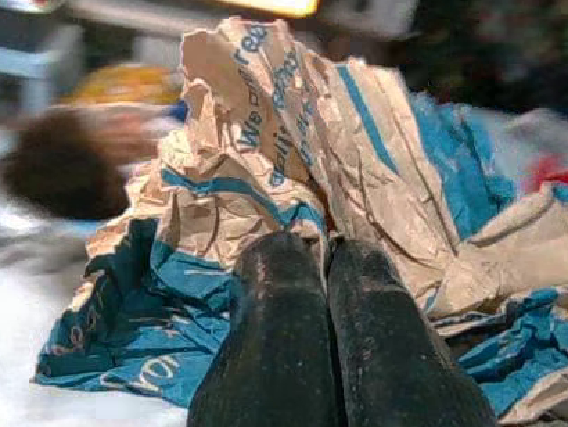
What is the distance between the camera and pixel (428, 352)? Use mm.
Roughly 64 millimeters from the viewpoint.
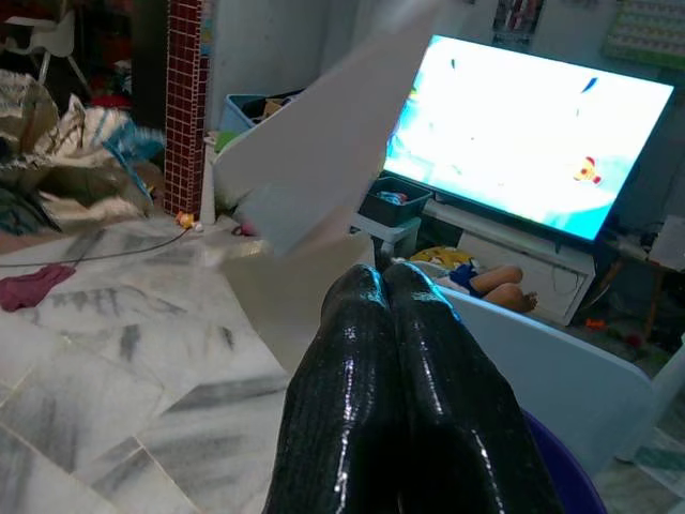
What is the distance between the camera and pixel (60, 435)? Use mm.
Roughly 957 millimeters from the viewpoint.
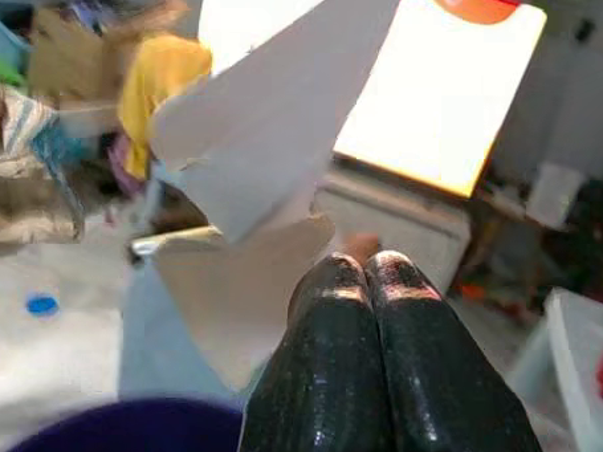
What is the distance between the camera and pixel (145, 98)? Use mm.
Roughly 1452 millimeters from the viewpoint.
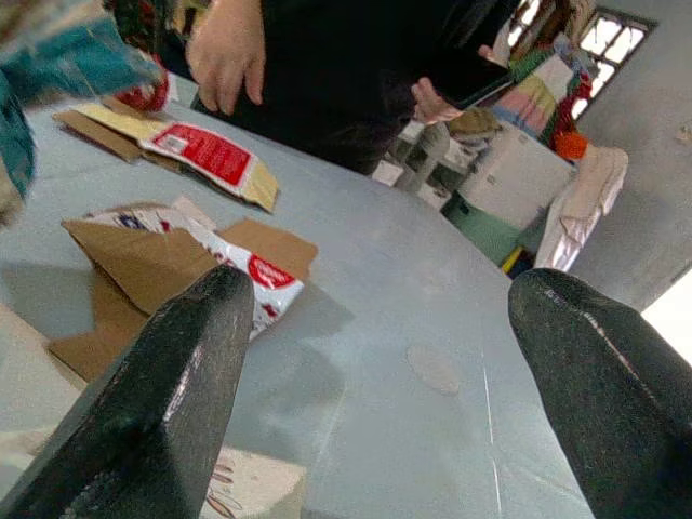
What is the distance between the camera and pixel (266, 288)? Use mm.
Roughly 267 millimeters from the viewpoint.
